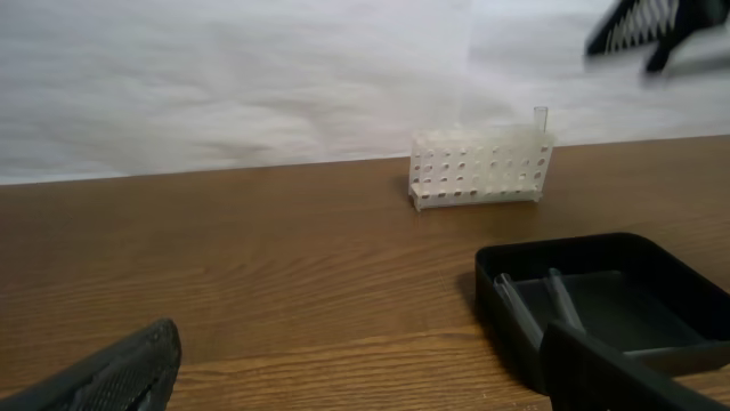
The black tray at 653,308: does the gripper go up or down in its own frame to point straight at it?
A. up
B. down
B

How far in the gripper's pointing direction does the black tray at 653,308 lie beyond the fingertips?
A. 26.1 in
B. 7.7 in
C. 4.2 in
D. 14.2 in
B

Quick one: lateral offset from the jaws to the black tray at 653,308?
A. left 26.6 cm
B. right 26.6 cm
B

